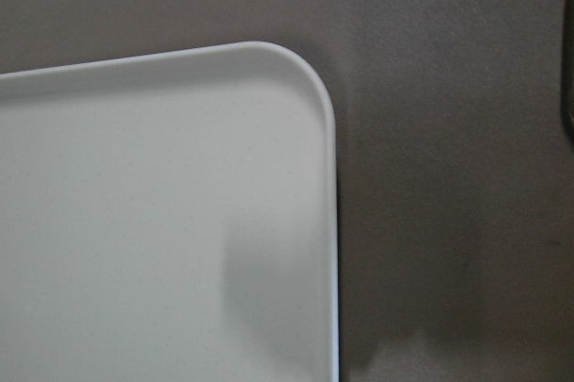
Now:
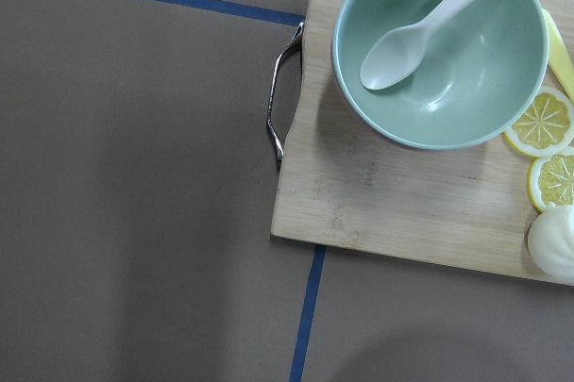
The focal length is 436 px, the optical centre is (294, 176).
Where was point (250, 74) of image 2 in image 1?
[511, 16]
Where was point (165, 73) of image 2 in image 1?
[333, 43]
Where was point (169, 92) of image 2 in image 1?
[343, 80]
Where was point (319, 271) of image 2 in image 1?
out of view
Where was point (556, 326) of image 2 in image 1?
out of view
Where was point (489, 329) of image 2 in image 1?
out of view
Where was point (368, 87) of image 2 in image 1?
out of view
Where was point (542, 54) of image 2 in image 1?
out of view
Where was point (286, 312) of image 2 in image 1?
out of view
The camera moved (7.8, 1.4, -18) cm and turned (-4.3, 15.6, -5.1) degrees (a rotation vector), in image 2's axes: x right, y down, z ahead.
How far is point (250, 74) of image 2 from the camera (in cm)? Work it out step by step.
Same point in image 1: (511, 16)
Lens distortion: small
Corrected for the turn = (511, 16) rotated by (4.3, -15.6, 5.1) degrees = (395, 9)
Disparity in x = 395 - 250 = 145 px
Pixels from centre = 395 - 294 = 101 px
Depth = (focal length × move right - pixels from centre × move ahead) / disparity = (436 × 7.8 - 101 × (-18)) / 145 = (3400.8 - (-1818)) / 145 = 5218.8 / 145 = 36.0 cm
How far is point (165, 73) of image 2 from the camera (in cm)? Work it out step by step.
Same point in image 1: (333, 43)
Lens distortion: small
Corrected for the turn = (333, 43) rotated by (4.3, -15.6, 5.1) degrees = (227, 4)
Disparity in y = 4 - 73 = -69 px
Pixels from centre = 4 - 176 = -172 px
Depth = (focal length × move down - pixels from centre × move ahead) / disparity = (436 × 1.4 - (-172) × (-18)) / (-69) = (610.4 - 3096) / (-69) = -2485.6 / (-69) = 36.0 cm
